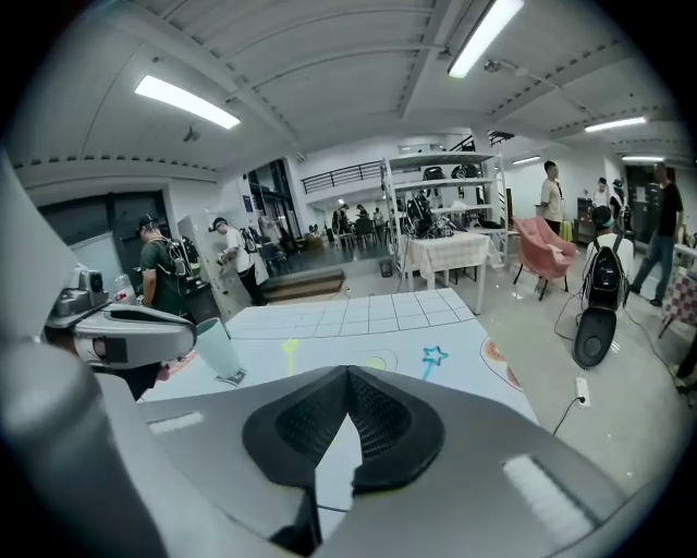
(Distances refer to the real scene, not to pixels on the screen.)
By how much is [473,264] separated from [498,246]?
2230mm

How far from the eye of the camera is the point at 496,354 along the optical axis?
0.206 m

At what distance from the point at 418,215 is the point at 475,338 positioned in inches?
57.98

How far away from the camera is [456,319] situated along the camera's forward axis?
315 mm

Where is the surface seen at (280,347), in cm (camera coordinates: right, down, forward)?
(-16.3, 15.0, 36.7)

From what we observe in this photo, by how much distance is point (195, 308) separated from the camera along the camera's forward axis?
1.158 feet

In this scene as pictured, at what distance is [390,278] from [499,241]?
2198 millimetres

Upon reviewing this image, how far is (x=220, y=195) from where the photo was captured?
2.595m

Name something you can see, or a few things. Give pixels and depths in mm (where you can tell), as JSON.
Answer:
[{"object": "metal rack", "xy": [438, 184], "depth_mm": 2071}, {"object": "pink chair", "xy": [541, 249]}]

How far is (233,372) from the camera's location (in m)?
0.290

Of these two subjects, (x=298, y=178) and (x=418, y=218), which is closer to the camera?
(x=418, y=218)

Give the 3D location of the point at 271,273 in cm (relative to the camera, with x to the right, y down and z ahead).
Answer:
(-185.2, -28.1, 378.5)

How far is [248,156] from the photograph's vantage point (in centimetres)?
236.3

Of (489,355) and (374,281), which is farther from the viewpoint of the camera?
(374,281)

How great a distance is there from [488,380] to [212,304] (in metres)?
0.636

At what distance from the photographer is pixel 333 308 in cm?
49.2

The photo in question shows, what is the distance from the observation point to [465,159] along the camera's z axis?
6.259 feet

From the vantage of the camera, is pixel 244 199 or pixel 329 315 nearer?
pixel 329 315
